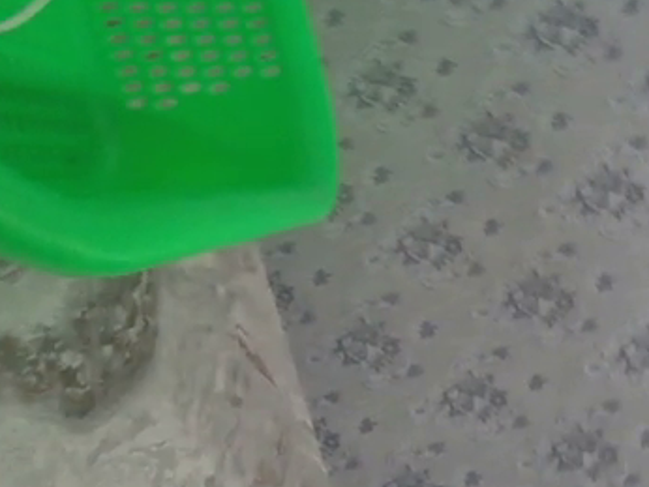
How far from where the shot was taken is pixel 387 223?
0.529 m

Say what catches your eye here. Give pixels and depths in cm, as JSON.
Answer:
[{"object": "green perforated plastic basket", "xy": [229, 14], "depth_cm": 33.3}]

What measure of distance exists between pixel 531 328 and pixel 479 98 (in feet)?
0.543

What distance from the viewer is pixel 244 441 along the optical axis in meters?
0.385

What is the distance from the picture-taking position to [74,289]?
29.3 centimetres

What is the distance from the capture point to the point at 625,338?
49.1 cm

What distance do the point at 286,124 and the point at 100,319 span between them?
112 mm

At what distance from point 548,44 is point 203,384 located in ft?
1.047

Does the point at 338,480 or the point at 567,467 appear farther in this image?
the point at 338,480

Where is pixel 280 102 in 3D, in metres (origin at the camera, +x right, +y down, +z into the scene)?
(-0.019, -0.062, 0.329)

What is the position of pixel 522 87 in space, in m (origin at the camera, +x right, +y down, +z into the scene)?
(0.135, -0.107, 0.497)

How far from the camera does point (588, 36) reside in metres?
0.483

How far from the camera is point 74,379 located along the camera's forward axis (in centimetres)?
27.6

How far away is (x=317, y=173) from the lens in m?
0.308

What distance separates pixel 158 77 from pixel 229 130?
41mm

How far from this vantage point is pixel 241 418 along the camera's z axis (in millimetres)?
388

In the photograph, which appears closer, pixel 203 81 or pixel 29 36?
pixel 29 36
